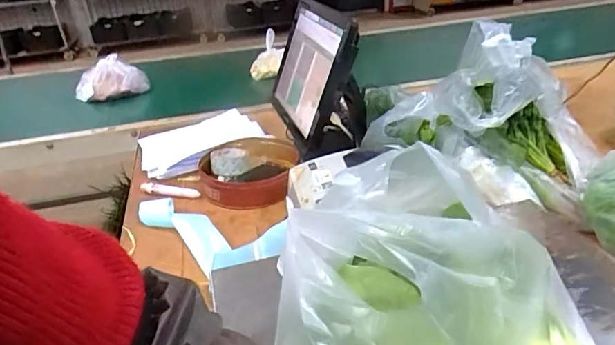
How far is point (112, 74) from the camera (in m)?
1.507
